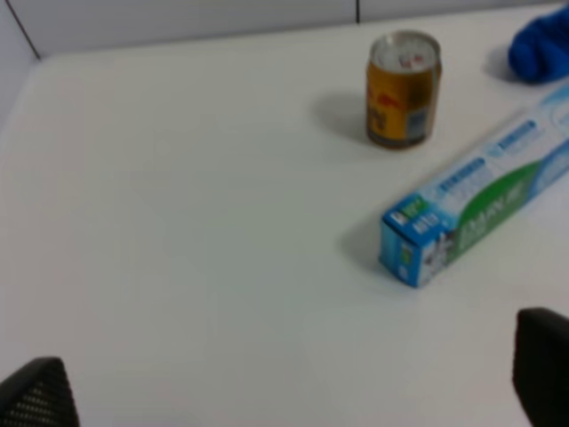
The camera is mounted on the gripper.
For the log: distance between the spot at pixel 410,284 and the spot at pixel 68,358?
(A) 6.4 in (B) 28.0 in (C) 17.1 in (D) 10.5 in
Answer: D
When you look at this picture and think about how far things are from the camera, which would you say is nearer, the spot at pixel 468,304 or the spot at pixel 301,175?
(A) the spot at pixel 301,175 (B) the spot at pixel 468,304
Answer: B
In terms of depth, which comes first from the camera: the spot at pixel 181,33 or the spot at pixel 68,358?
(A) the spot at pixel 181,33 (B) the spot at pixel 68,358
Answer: B
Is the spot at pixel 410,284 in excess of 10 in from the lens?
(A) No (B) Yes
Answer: B
